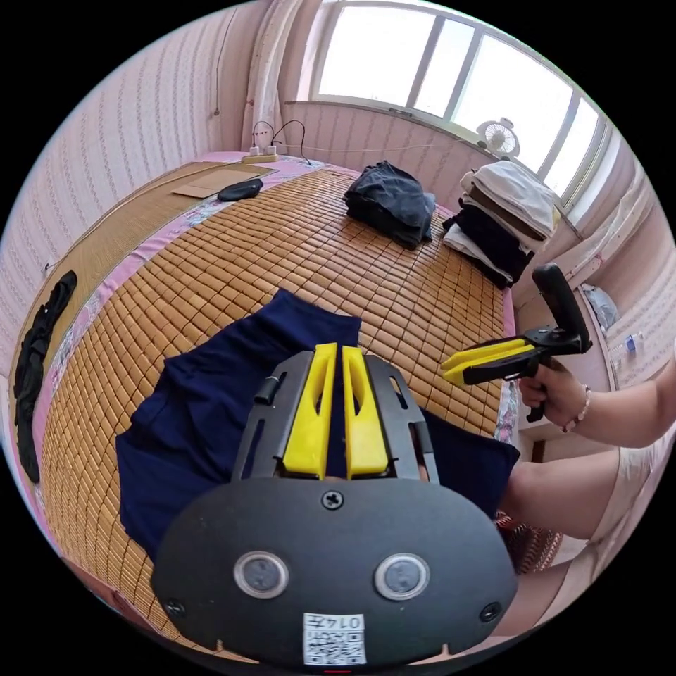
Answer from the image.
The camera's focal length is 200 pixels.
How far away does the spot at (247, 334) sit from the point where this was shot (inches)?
12.3 in.
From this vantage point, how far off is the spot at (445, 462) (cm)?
27.4 cm.
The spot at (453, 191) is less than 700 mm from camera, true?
No.
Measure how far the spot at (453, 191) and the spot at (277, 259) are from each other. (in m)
1.573 m.
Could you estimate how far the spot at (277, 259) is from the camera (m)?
0.434 m.
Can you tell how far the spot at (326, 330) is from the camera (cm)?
35.7 cm.
